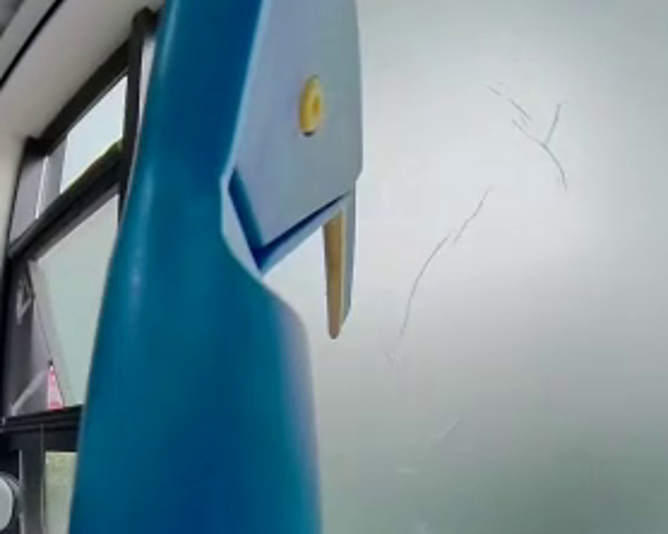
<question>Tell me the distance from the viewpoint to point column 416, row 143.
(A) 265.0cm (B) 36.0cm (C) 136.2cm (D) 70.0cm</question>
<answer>D</answer>
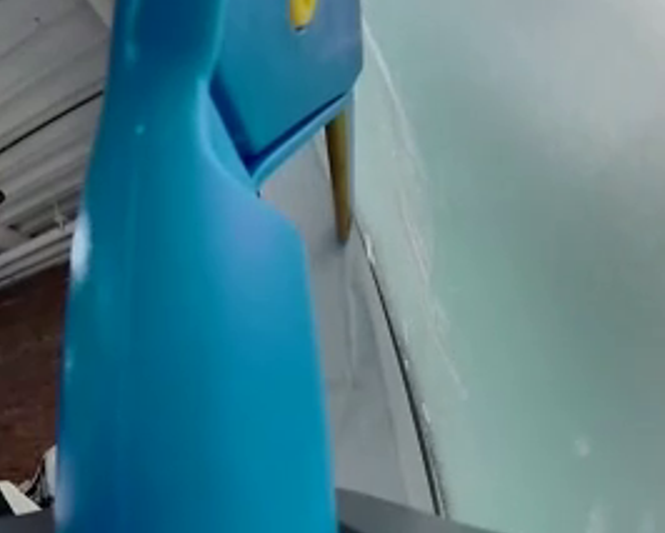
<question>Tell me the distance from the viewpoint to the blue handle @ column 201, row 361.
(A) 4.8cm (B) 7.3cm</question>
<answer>A</answer>
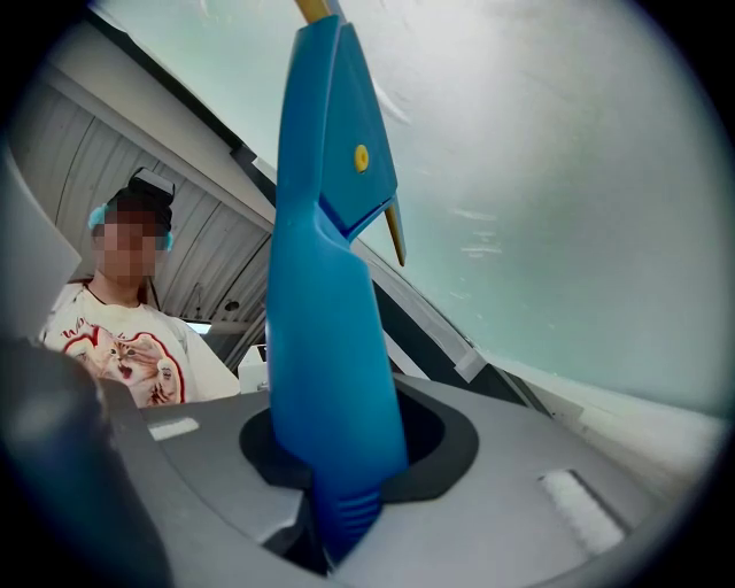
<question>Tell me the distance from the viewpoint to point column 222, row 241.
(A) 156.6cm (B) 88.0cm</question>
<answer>A</answer>
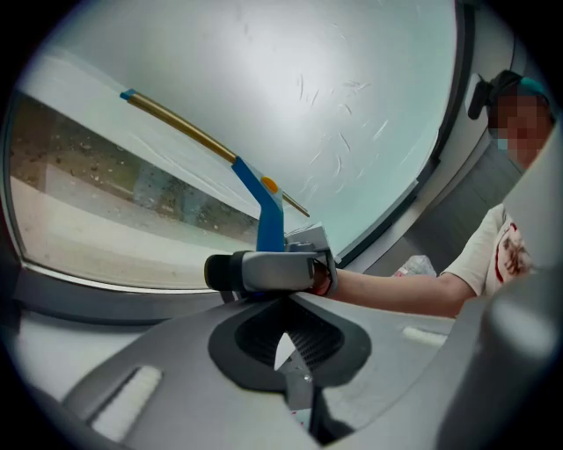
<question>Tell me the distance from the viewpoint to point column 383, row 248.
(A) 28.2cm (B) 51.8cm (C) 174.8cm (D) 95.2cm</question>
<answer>C</answer>
